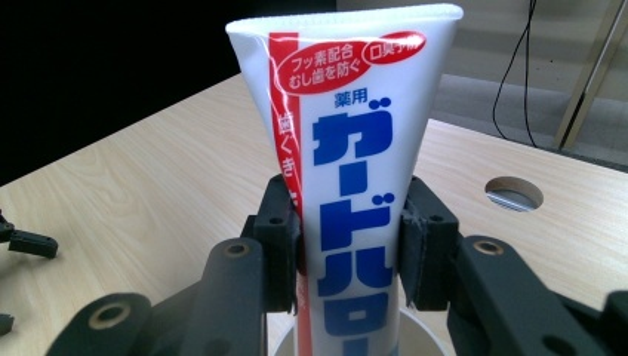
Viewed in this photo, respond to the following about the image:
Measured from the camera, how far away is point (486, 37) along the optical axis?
109.8 centimetres

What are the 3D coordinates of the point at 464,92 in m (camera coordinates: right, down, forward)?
(0.600, -0.337, 1.275)

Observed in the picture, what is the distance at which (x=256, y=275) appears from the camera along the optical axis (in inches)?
2.44

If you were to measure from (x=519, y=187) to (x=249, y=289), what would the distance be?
0.338m

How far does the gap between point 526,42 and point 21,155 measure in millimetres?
1404

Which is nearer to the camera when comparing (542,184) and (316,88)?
(316,88)

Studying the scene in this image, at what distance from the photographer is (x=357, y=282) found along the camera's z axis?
0.086 m

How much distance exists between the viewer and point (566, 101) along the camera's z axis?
1.055m

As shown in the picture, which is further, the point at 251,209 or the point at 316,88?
the point at 251,209

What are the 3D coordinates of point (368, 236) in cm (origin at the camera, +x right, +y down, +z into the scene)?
(1.4, 1.5, 8.3)

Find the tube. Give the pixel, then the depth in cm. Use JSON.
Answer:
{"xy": [356, 184], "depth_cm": 7.8}

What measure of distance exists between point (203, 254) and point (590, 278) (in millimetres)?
317

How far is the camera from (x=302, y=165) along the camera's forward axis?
7.7 centimetres

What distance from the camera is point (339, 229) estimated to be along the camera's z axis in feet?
0.270

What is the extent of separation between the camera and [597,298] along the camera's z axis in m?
0.222

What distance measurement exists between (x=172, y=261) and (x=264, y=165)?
153mm

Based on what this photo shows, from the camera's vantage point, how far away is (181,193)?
388mm

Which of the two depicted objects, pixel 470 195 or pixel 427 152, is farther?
pixel 427 152
